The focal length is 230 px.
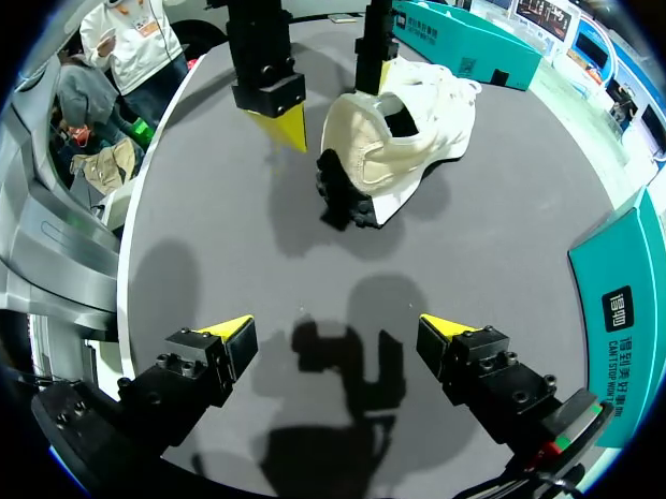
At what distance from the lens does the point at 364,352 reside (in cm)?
18.5

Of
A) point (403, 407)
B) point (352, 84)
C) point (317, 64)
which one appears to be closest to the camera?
point (403, 407)

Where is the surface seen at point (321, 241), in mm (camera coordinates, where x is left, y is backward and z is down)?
(11, -223, -7)

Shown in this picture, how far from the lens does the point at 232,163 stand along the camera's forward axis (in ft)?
0.89

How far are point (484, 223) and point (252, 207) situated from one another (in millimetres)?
265

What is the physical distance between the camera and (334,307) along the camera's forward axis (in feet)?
0.66

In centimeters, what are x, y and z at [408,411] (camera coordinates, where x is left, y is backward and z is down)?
(-6.8, -16.0, 14.9)

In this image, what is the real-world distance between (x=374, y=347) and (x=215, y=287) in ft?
0.55

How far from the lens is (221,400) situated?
0.218 ft

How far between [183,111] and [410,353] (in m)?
0.60

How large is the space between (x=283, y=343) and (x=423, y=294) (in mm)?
137

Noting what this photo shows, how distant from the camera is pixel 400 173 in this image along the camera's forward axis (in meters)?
0.18

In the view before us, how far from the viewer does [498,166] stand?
242 millimetres

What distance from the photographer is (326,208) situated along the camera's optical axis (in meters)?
0.24

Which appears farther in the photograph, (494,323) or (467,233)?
(467,233)

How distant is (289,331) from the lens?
0.20 meters

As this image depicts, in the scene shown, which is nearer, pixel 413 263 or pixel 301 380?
pixel 301 380

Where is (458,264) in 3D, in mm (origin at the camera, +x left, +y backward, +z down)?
(-125, -204, 16)

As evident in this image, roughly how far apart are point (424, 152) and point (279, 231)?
160mm

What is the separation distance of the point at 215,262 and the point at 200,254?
0.03 meters

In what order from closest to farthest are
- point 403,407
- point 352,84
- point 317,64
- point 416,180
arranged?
point 403,407, point 416,180, point 352,84, point 317,64

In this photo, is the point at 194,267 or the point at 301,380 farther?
the point at 194,267

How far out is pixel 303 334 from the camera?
19.4 centimetres
